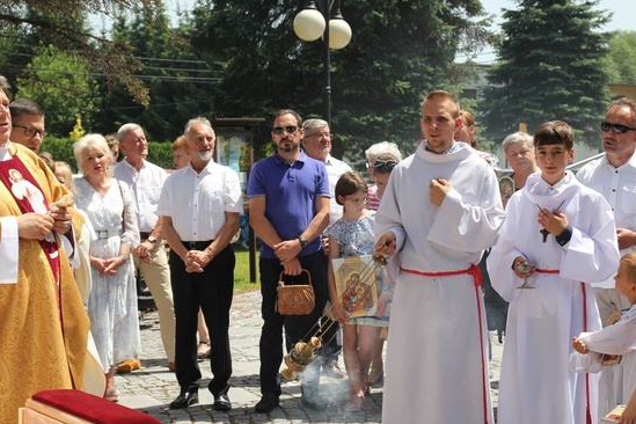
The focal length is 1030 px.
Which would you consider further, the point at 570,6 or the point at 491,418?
the point at 570,6

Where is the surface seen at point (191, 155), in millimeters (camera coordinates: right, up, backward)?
(-1016, 452, -8269)

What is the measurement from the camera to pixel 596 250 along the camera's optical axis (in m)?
5.70

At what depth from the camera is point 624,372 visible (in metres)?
5.37

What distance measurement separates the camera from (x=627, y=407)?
4.70 meters

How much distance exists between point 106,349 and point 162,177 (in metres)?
2.54

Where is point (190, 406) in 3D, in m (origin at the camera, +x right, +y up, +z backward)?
(-0.99, -1.50, -7.92)

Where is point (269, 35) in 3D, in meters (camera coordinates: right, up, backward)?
(-1.62, 5.87, -34.39)

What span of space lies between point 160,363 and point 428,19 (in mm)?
25899

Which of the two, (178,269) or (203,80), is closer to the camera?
(178,269)

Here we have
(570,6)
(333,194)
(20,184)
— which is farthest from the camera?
(570,6)

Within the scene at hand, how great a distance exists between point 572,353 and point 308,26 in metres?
12.6

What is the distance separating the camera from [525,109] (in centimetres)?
4406

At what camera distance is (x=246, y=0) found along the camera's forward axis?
34382mm

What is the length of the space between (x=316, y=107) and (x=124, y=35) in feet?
118

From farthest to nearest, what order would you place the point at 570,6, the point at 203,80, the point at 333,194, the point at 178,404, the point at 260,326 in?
the point at 203,80
the point at 570,6
the point at 260,326
the point at 333,194
the point at 178,404

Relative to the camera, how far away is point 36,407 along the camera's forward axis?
2.67 metres

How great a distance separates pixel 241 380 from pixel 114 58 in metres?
11.1

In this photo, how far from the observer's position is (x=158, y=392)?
28.0 feet

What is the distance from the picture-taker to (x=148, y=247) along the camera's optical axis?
9.06 metres

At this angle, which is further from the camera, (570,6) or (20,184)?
(570,6)

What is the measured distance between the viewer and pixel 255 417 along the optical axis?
25.0 ft

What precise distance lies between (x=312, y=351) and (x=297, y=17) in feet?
36.6
